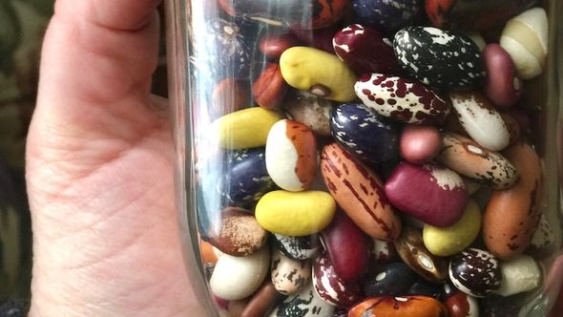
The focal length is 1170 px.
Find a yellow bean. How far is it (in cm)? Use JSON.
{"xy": [295, 211], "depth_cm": 21.1}
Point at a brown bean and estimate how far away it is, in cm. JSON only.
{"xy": [515, 206], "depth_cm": 21.4}
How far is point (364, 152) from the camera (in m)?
0.21
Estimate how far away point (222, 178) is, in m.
0.22
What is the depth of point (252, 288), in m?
0.22
